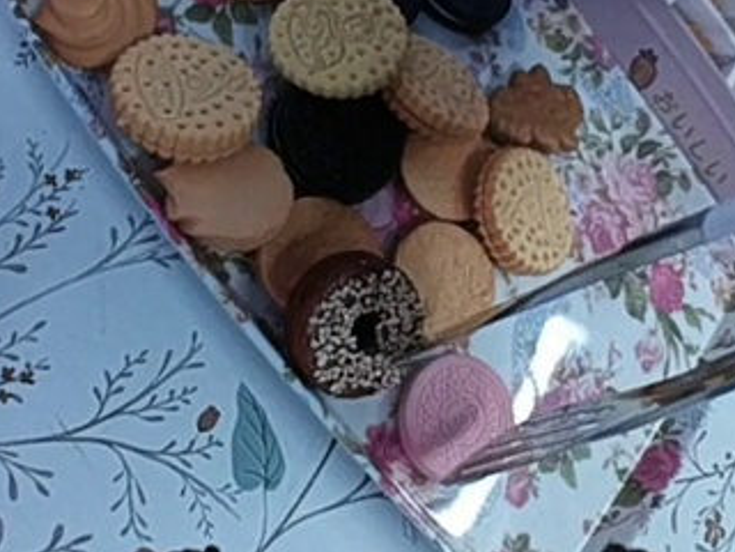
Query: how far behind the pink cookie @ (449, 410), depth-wise, is the tray @ (630, 192)? Tell me briefly.
Result: Looks like 3.0 in.
Query: Measure how far pixel (221, 543) and the tray @ (630, 192) are from each other. Tell me briefly.
Result: Roughly 9.0 in in a straight line.
Query: I'd like to know the distance between the pink cookie @ (449, 410) and pixel (632, 454). Tell me briefly.
Result: 3.7 in
Query: Would you say pixel (632, 454) sits under 30 in away from the camera?
Result: Yes.
Query: Of pixel (88, 74) and pixel (669, 339), which is a longer way from the camera? Tell me briefly.
Result: pixel (669, 339)
Query: Along the viewing direction, how far away is pixel (145, 90)? Tell me briefly.
Result: 8.7 in, roughly.
Query: depth from camera for pixel (221, 543)
Tell me briefly.
Result: 8.8 in or so.
Query: Tell me the distance between pixel (669, 339) and pixel (88, 74). Tell me briefly.
Result: Somewhere around 10.1 in.
